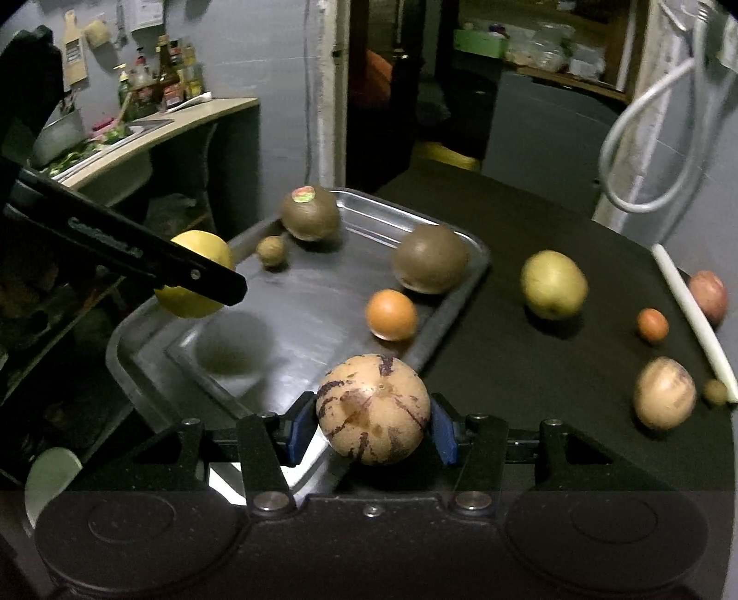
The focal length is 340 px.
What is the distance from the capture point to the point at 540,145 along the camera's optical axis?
2.900 ft

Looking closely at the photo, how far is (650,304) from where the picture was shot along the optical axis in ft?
0.97

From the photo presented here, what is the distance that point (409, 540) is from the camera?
0.05m

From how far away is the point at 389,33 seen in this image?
43.63 inches

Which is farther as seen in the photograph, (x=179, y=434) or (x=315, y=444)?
(x=315, y=444)

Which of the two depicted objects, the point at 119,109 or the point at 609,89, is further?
the point at 119,109

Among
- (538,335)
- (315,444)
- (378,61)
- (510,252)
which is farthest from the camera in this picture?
(378,61)

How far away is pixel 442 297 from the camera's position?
0.28 m

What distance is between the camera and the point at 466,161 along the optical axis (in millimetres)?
1471

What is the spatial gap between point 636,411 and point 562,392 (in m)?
0.07

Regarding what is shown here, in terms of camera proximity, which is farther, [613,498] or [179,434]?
[179,434]

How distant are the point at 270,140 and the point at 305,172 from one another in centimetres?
15.2

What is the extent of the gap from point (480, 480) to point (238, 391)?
18.6cm

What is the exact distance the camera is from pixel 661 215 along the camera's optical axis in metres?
0.50

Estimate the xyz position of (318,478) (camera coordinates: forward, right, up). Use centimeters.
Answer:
(16.5, -3.0, -8.4)

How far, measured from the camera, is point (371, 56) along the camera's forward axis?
1237 mm

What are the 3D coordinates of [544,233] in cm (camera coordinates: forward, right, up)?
(36.9, 20.3, 10.1)

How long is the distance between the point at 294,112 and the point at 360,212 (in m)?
0.65

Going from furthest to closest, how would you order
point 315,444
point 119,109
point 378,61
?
point 378,61
point 119,109
point 315,444

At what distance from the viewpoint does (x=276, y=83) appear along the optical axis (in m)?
0.76

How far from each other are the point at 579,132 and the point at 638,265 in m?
0.72

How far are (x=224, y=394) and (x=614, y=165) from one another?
2.596 feet

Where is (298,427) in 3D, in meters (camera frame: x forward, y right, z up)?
(0.107, -0.025, -0.036)
